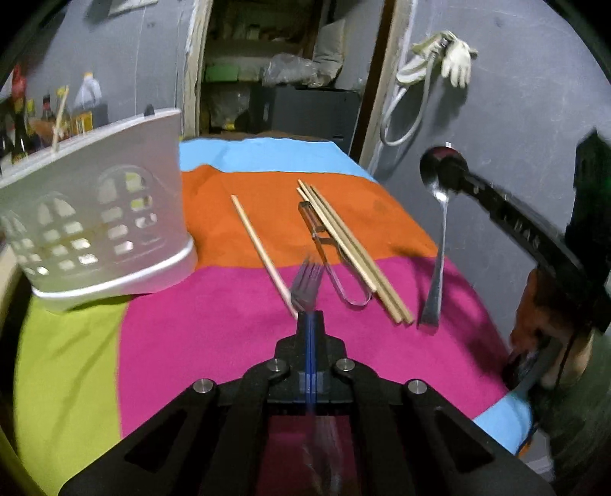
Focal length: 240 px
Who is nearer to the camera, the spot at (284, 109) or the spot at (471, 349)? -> the spot at (471, 349)
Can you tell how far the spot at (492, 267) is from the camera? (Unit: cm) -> around 57.9 centimeters
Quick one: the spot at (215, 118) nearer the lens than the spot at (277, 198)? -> nope
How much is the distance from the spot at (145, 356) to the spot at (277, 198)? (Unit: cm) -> around 23.1 centimeters
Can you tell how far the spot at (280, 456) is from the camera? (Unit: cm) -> around 9.4 centimeters
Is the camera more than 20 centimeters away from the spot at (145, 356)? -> nope
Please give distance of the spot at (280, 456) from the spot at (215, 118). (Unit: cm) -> around 207.0 centimeters
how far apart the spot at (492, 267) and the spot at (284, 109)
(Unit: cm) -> around 109.4 centimeters
